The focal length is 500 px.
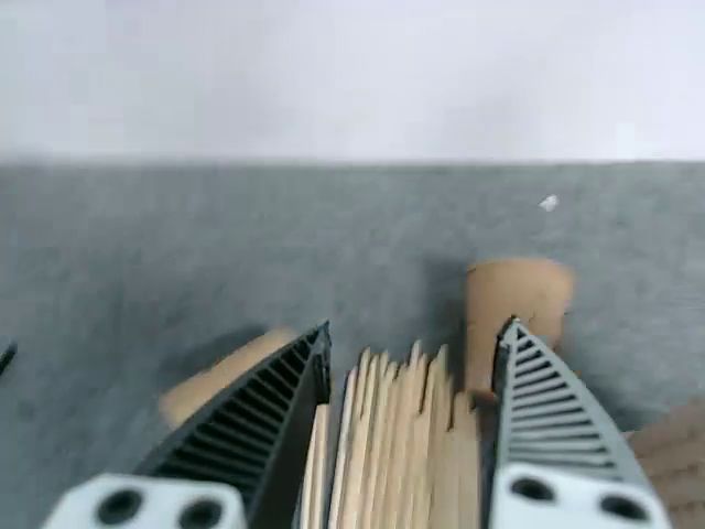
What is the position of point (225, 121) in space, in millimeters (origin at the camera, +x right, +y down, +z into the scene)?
(-112, -124, 437)

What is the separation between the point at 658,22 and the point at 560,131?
10.3 centimetres

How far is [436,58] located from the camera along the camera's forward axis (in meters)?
0.365

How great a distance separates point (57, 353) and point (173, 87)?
0.760ft

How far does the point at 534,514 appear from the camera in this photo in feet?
0.225

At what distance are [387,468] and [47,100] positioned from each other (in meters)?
0.416

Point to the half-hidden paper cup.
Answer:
(221,376)

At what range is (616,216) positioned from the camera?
40.6 cm

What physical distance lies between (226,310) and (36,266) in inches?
7.31

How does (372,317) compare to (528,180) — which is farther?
(528,180)

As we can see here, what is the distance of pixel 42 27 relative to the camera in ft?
1.215

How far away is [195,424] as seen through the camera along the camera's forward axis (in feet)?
0.309

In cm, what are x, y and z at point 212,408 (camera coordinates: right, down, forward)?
(-2.8, 2.9, 9.9)

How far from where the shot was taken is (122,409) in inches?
14.34

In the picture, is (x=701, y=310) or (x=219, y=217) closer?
(x=701, y=310)

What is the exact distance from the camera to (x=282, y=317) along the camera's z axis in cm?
39.0

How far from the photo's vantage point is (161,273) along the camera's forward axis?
424mm
